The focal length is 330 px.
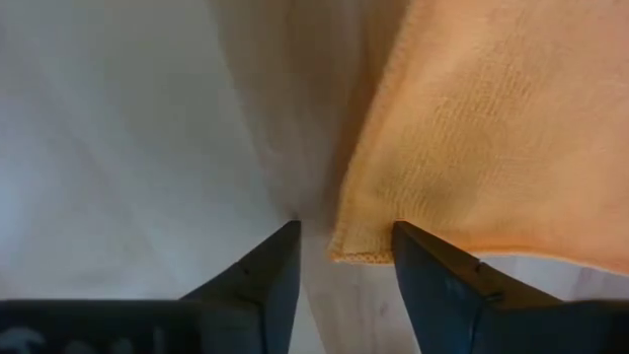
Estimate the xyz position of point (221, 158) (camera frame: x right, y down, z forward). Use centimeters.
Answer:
(-2.7, -0.5, 9.4)

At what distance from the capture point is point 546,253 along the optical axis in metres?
0.127

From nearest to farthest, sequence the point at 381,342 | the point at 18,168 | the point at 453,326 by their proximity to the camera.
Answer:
1. the point at 453,326
2. the point at 18,168
3. the point at 381,342

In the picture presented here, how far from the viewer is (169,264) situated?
114 mm

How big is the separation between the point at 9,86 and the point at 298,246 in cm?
8.0

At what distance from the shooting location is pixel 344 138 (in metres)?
0.095

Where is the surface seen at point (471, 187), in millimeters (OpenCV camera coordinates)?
(52, 3, 108)

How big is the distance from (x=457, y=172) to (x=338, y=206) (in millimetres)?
39

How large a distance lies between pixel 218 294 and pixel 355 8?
69 millimetres

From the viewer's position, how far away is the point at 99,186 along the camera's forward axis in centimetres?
9.5

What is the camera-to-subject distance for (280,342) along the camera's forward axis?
0.073 metres

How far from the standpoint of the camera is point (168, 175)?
0.096 meters

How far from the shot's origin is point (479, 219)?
0.378 feet

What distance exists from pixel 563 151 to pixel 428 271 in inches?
2.60

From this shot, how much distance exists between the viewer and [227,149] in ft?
0.306

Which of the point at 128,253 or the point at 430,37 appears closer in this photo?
the point at 430,37

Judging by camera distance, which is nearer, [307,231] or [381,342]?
[307,231]

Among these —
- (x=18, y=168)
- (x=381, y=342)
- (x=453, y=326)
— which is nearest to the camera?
(x=453, y=326)

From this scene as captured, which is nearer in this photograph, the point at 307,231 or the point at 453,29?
the point at 453,29

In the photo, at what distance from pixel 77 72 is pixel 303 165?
0.200ft

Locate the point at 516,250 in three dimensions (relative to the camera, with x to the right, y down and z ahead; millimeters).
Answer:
(76, 28, 124)

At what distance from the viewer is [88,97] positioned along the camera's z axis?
0.082 m

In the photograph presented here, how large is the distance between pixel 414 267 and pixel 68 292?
0.118 metres
